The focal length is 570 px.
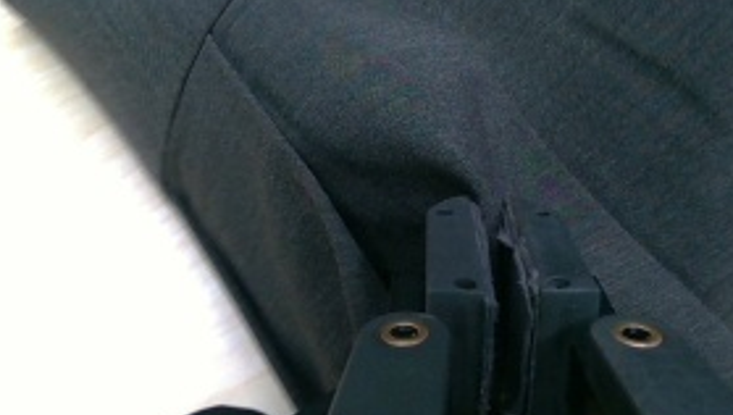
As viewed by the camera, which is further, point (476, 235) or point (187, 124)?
point (187, 124)

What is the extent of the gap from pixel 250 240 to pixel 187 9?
0.07 m

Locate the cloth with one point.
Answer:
(463, 87)

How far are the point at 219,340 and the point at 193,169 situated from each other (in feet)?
0.18

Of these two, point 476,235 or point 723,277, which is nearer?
point 476,235

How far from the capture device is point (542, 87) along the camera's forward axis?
0.589ft

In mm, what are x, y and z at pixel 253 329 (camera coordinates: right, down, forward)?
(-34, 37, 178)

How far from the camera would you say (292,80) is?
0.16 metres

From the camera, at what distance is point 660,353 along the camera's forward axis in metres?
0.07

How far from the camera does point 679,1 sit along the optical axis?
0.18 m

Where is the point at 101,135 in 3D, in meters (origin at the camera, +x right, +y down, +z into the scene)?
(-0.094, -0.026, 0.219)

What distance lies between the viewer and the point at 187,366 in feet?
0.59

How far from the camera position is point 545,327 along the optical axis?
0.08m

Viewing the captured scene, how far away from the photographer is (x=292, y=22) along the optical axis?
0.17m

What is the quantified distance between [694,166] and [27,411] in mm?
208

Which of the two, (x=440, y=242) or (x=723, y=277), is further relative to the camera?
(x=723, y=277)

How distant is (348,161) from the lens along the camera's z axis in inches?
5.70
